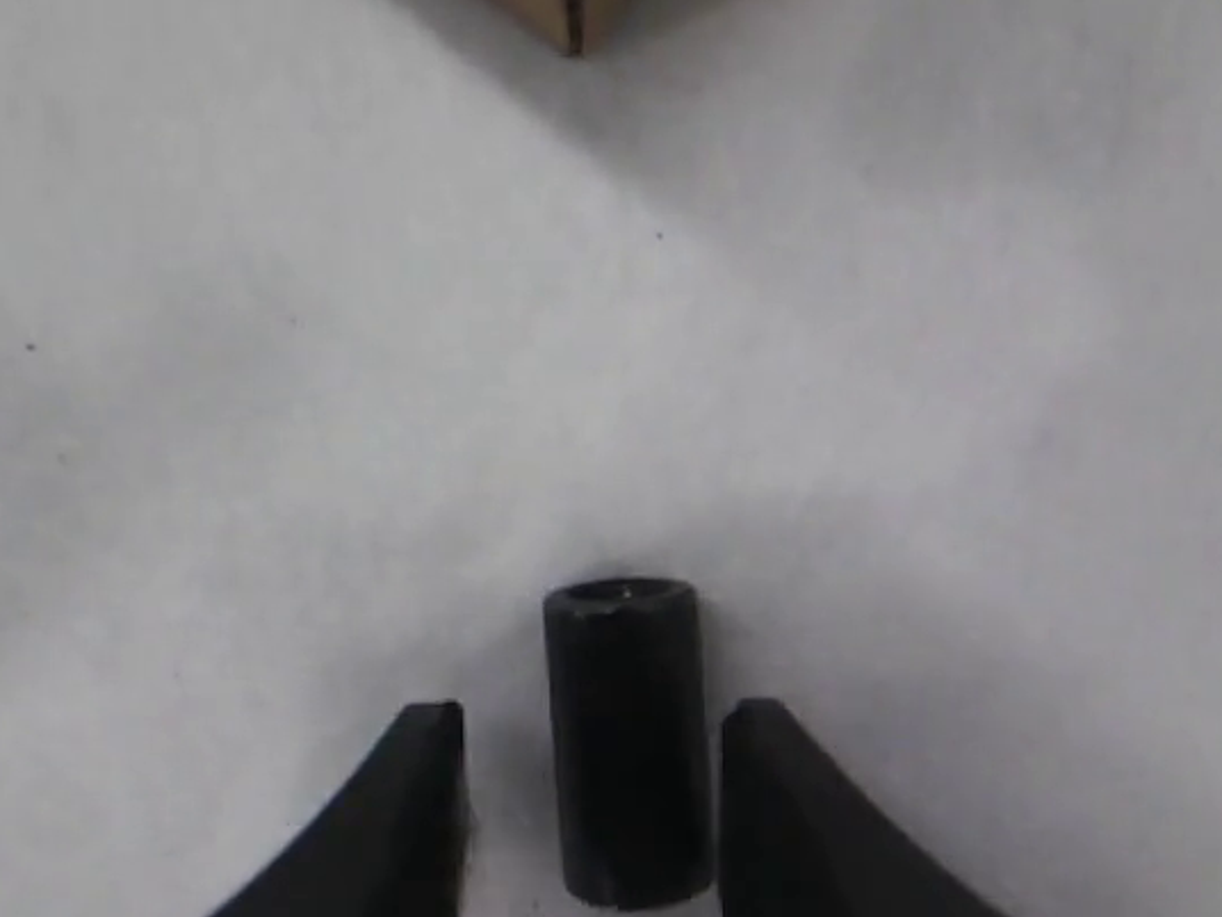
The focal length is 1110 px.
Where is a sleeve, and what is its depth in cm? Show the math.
Position in the image: (628, 742)
Endpoints: (618, 577), (643, 909)
Apparent size = √((643 − 618)² + (909 − 577)²) = 333 px
True size ≈ 3.7 cm
Depth = focal length × true size / apparent size = 1110 × 3.7 / 333 = 12.3 cm
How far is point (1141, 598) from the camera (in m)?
0.141
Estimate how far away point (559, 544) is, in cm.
13.9
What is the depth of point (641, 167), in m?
0.135
